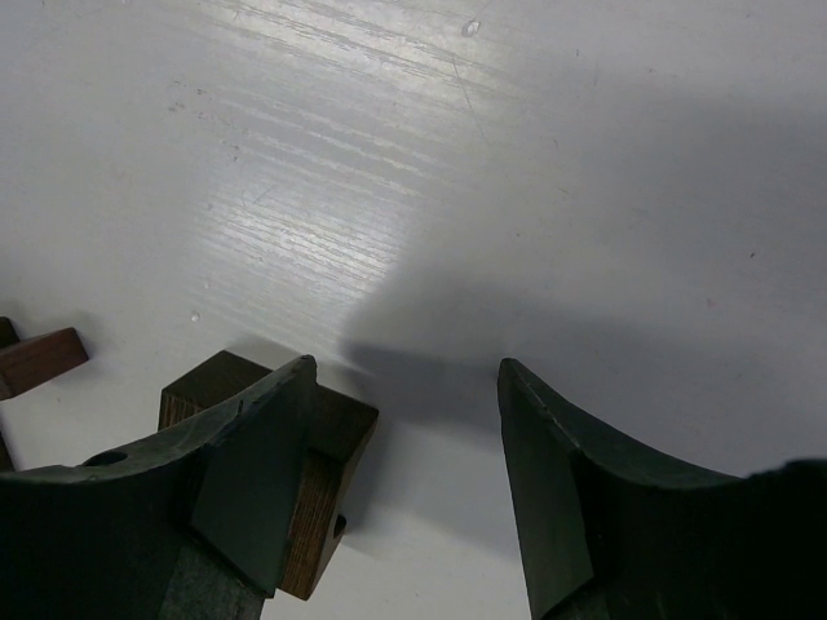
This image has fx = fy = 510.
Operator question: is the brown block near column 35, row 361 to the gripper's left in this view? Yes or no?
Yes.

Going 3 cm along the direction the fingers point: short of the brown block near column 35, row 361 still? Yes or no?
No.

